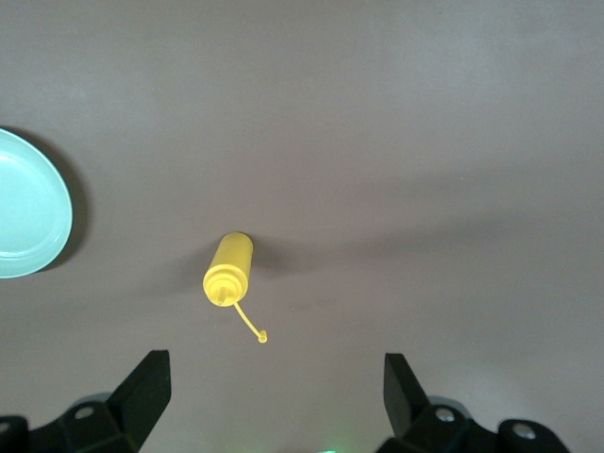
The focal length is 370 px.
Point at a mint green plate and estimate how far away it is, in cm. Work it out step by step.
Location: (27, 217)
Endpoints: (36, 147), (36, 272)
Apparent size = 272 - 147 = 125 px
Physical size: about 16.4 cm
Distance = focal length * physical size / apparent size = 370 * 16.4 / 125 = 48.5 cm
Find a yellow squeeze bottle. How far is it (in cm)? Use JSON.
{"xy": [230, 269], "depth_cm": 40.3}
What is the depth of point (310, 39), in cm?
45.9
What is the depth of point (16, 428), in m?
0.102
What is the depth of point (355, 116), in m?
0.490
